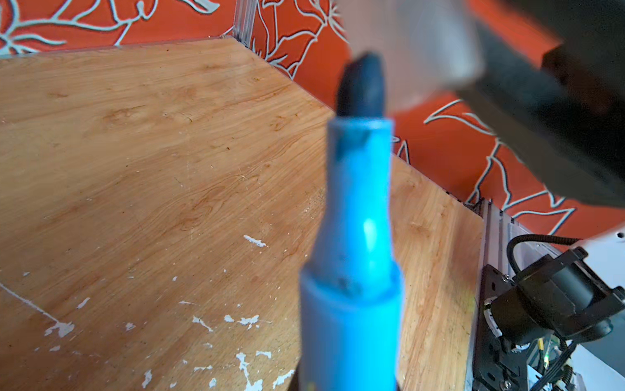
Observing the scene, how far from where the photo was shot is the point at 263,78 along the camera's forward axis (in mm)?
621

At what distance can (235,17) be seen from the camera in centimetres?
72.3

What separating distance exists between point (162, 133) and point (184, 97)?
3.94 inches

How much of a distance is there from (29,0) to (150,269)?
423mm

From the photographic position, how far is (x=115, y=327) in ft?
0.827

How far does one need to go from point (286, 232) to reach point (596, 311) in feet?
1.162

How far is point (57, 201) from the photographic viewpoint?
30.8cm

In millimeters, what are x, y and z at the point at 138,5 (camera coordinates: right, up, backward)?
(-313, 323, -536)

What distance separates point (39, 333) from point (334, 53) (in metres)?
0.650

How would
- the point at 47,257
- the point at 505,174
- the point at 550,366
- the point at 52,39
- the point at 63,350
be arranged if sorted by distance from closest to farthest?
the point at 63,350 < the point at 47,257 < the point at 550,366 < the point at 52,39 < the point at 505,174

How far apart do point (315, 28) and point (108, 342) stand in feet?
2.161

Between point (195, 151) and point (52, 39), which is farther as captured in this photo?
point (52, 39)

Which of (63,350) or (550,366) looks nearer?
(63,350)

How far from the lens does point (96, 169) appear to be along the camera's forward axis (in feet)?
1.133

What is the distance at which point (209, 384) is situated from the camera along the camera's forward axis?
244mm

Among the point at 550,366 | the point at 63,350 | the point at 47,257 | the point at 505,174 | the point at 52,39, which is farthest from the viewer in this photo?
the point at 505,174

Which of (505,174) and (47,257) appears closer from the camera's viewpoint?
(47,257)

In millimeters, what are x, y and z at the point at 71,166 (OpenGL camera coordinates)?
(-269, 31, -339)

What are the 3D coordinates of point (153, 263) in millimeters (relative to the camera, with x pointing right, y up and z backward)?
(-158, -64, -296)

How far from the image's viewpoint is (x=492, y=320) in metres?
0.365

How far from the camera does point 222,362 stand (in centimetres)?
25.7

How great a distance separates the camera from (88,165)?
347 millimetres

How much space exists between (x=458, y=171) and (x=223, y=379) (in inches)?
23.66
